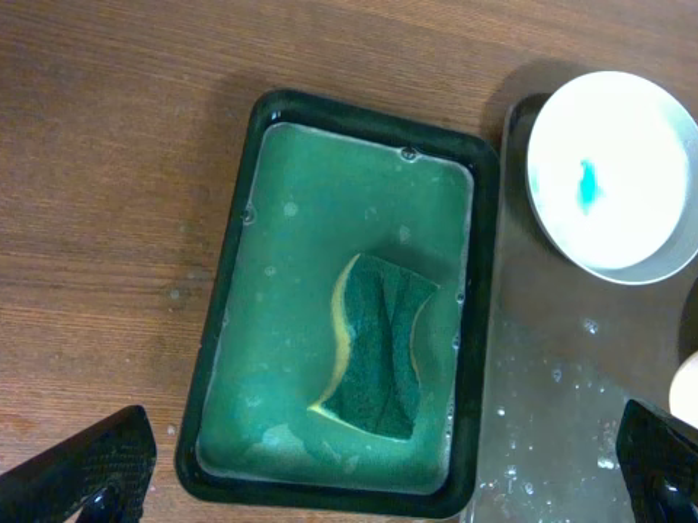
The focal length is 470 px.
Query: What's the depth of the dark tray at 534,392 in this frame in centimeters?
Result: 35.9 centimetres
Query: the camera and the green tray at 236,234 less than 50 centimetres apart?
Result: Yes
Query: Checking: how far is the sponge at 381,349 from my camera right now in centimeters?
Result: 32.6 centimetres
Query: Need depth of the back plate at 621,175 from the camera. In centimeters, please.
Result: 41.8 centimetres
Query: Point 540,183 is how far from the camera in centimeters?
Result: 39.9 centimetres
